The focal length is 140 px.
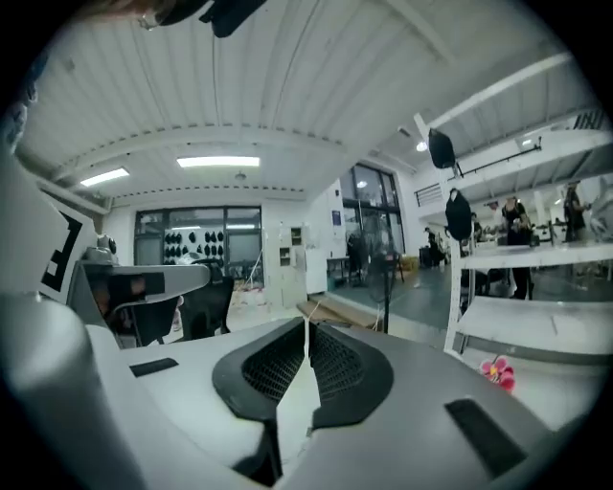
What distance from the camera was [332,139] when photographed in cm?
192.9

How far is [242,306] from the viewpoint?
281.8 cm

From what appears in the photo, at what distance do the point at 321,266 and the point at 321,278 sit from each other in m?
0.272

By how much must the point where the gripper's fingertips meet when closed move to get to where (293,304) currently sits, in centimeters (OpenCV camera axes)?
(-33.2, 126.8, 301.9)

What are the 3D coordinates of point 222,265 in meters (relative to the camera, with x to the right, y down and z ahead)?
(-2.091, 0.463, 3.201)

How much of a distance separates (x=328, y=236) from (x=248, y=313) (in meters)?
2.743

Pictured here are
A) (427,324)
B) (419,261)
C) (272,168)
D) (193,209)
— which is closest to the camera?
(427,324)

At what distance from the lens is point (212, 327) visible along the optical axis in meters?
0.823

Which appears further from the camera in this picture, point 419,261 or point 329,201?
point 419,261

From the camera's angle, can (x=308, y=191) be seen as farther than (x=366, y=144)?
Yes

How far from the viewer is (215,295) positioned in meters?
0.879

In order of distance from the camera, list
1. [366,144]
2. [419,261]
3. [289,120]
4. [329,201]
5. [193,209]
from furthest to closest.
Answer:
[419,261] > [329,201] > [193,209] > [366,144] > [289,120]

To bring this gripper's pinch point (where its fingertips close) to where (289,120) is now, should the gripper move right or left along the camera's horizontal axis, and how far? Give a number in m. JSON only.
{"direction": "left", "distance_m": 0.239}

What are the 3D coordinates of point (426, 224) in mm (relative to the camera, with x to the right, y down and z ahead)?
(6030, -1136, 6122)

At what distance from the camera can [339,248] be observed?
4070 mm

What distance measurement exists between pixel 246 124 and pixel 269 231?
6.758ft

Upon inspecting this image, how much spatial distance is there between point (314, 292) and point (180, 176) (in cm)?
387.9

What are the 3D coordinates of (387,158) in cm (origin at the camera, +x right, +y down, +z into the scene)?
(341.5, -382.9, 522.3)

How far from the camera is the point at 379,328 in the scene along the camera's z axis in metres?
1.584

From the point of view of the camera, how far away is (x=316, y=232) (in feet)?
12.748

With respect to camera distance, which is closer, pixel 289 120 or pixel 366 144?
pixel 289 120

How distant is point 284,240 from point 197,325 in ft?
8.397

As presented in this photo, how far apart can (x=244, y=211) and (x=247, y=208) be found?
12.7cm

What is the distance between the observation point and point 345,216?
183.30 inches

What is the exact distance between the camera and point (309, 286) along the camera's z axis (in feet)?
10.670

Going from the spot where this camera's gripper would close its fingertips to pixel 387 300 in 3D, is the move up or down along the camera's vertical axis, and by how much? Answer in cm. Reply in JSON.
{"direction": "down", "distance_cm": 43.6}

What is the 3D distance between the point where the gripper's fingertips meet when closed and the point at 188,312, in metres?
0.961
